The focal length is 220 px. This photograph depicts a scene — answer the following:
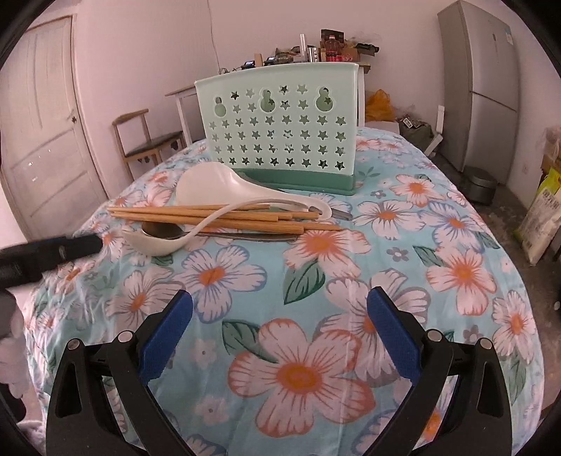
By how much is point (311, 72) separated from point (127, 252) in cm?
24.3

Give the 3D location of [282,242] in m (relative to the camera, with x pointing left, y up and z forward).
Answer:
(-0.004, -0.008, 0.167)

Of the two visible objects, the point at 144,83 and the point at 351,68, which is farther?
the point at 144,83

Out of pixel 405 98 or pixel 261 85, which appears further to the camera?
pixel 405 98

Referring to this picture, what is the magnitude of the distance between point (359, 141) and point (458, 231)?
227mm

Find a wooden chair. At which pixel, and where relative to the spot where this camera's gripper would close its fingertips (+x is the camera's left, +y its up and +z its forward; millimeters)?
(154,144), offset (815, 611, 1046)

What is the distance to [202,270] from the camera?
0.148 meters

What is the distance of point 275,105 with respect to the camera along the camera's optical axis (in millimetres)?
191

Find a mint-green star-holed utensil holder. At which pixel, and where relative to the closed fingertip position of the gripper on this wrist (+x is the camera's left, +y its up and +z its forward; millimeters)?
[281,140], offset (-3, 133, 86)

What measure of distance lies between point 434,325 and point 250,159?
0.238 meters

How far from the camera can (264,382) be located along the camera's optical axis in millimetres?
86

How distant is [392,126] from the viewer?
144.1cm

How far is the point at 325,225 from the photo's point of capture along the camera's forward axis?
174mm

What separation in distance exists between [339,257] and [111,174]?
1812 millimetres

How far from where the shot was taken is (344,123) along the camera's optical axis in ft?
0.595

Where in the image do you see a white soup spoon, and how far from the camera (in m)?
(154, 242), 0.159 m

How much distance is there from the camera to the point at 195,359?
97 millimetres

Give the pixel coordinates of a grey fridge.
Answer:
[487, 88]

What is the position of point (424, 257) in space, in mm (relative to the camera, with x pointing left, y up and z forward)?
(-110, -20, 133)

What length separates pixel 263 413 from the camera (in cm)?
7.2

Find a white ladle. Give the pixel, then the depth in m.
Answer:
[210,182], 0.214 m

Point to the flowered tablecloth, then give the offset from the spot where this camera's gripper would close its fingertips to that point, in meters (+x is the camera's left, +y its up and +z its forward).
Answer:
(302, 267), offset (-0.016, 0.012, 0.017)

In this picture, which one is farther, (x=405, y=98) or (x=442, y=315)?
(x=405, y=98)
